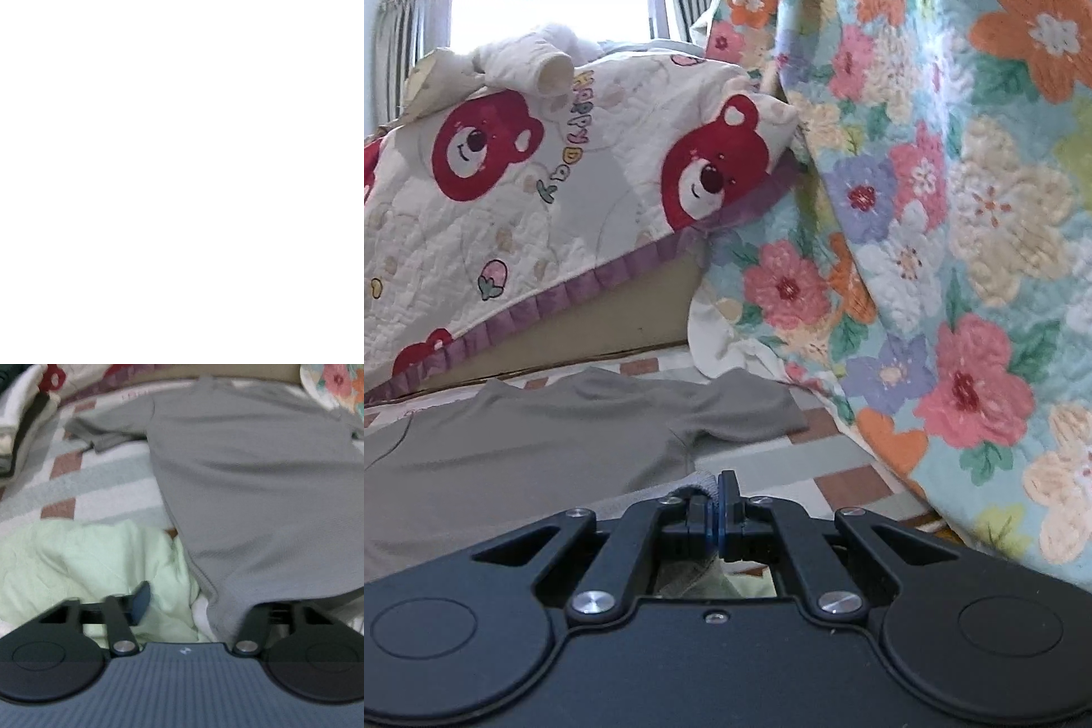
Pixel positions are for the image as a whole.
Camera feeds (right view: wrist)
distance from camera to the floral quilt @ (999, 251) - 0.320 meters
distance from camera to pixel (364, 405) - 0.687 meters
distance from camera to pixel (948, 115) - 0.334 meters
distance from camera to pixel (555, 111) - 0.610 meters
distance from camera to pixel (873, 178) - 0.574 meters
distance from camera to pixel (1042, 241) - 0.281 meters
